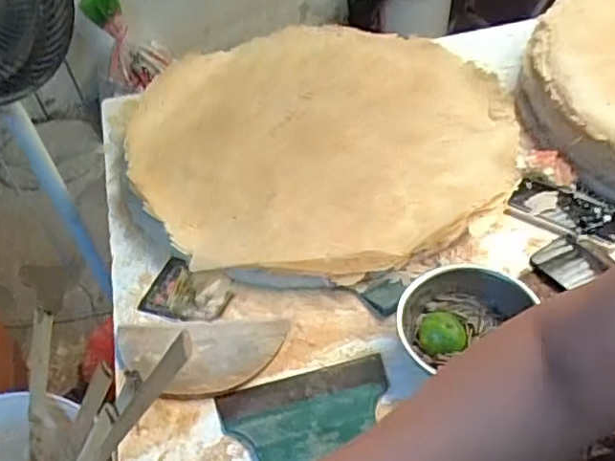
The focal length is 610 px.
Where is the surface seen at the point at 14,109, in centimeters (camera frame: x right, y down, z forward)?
(-48.9, -20.3, 105.2)

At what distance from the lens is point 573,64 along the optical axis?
93.8 centimetres

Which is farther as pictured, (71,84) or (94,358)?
(71,84)

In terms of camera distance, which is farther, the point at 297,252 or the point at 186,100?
the point at 186,100

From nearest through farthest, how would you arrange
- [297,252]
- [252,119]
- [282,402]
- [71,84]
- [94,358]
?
[282,402], [297,252], [252,119], [94,358], [71,84]

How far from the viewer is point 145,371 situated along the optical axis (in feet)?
2.412

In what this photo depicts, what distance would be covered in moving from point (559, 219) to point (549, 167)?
0.094 metres

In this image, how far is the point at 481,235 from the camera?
84.4 centimetres

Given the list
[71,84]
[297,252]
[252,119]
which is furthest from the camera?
[71,84]

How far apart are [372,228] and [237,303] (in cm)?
21.4

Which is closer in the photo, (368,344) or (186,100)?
(368,344)

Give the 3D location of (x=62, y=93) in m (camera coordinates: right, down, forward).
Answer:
(-0.883, -0.496, 2.260)

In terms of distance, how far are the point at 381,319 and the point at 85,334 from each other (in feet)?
3.591

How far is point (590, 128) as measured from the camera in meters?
0.878

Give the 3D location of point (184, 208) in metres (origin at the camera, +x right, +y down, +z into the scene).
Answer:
(-0.182, -0.033, 0.917)

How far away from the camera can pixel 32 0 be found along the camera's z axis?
34.35 inches

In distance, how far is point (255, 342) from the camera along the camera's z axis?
747 millimetres

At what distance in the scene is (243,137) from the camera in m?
0.996

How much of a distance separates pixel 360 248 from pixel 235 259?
0.167 metres

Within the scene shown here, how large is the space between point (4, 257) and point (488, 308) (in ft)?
5.533

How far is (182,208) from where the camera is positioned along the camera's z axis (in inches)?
35.94

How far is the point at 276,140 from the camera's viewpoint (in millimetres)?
1009

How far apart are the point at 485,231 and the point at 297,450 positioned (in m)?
0.401
